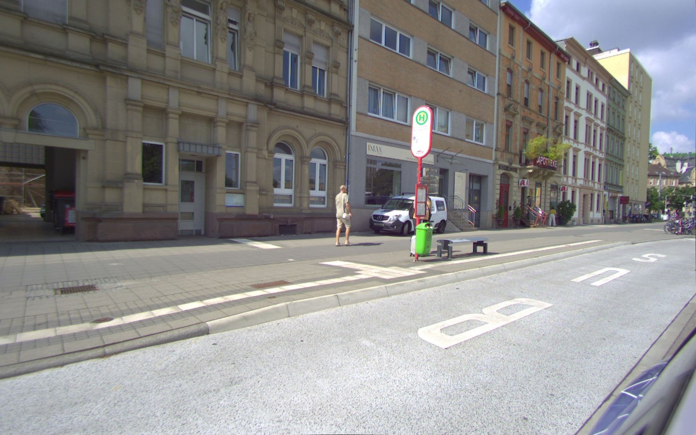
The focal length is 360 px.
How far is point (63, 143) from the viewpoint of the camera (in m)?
9.78

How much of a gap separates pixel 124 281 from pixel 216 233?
20.2 ft

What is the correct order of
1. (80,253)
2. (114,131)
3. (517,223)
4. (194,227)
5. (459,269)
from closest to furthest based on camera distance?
1. (459,269)
2. (80,253)
3. (114,131)
4. (194,227)
5. (517,223)

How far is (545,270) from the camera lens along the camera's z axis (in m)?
8.30

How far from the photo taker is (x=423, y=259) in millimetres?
8743

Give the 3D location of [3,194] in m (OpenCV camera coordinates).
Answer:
(-30.76, -1.65, 32.53)

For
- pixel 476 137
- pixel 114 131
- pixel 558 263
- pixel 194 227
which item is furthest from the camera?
pixel 476 137

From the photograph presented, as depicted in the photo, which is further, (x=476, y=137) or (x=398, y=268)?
(x=476, y=137)

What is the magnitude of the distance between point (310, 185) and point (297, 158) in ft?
9.78

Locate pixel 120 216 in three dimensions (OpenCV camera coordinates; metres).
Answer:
(-6.39, 0.10, 10.30)

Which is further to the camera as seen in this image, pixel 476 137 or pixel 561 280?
pixel 476 137

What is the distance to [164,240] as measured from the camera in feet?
36.6

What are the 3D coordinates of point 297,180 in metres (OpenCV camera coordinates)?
(-1.93, -1.33, 15.06)

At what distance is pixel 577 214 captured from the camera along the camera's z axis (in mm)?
36732

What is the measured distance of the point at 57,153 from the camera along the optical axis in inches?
568

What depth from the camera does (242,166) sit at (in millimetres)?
13009

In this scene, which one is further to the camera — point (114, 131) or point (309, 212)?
point (309, 212)

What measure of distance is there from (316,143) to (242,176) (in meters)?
3.93

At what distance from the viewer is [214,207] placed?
40.5 ft

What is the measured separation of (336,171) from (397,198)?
3.11m

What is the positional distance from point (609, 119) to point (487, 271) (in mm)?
46615

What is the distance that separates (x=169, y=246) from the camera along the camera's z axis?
9.98 m

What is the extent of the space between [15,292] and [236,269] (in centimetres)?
336
